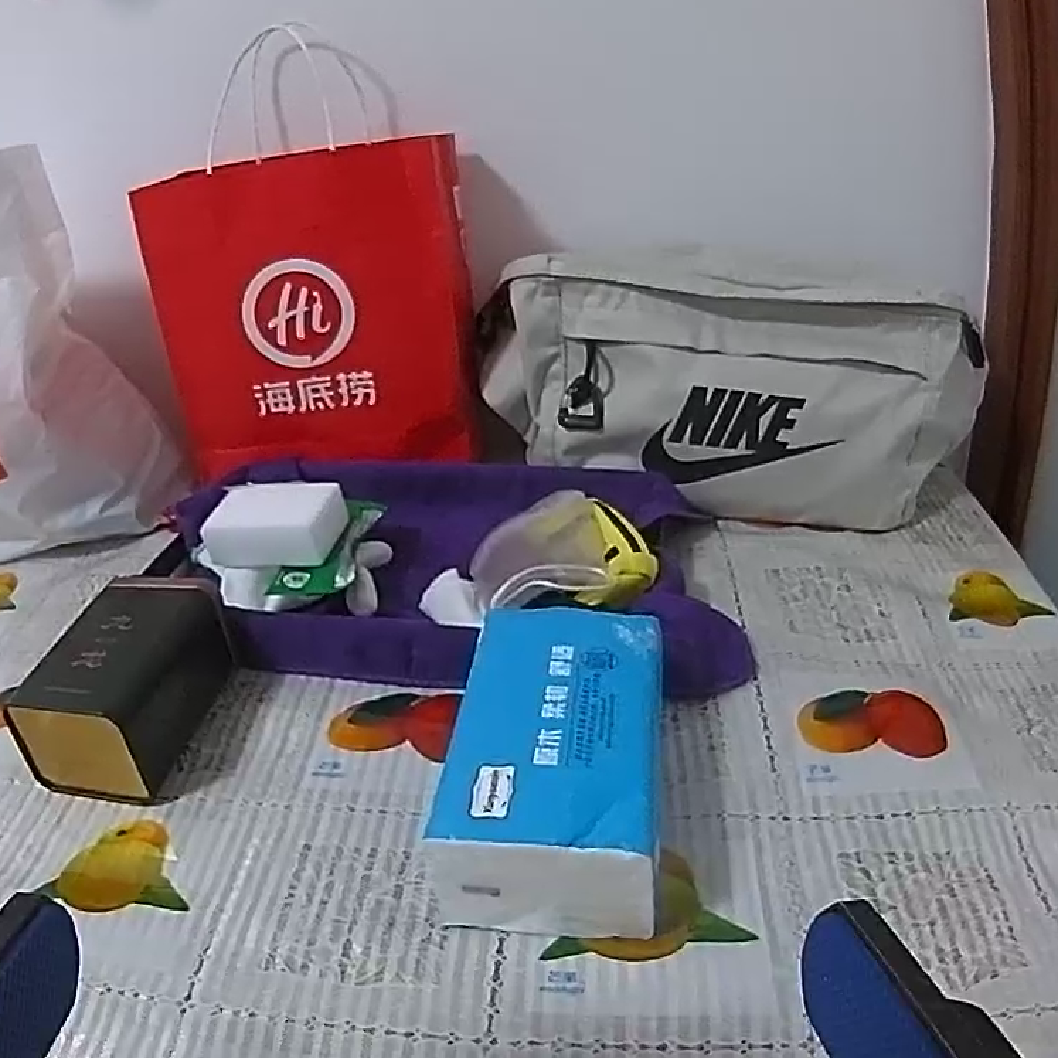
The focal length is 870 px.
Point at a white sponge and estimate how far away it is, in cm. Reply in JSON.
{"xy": [262, 526], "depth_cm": 52.2}
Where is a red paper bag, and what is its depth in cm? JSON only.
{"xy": [309, 282], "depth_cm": 58.9}
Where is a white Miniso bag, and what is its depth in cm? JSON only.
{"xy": [17, 442], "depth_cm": 58.4}
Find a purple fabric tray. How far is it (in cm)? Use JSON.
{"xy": [435, 506], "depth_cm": 64.3}
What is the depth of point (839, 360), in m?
0.540
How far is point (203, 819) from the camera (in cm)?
42.1
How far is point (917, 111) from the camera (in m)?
0.562
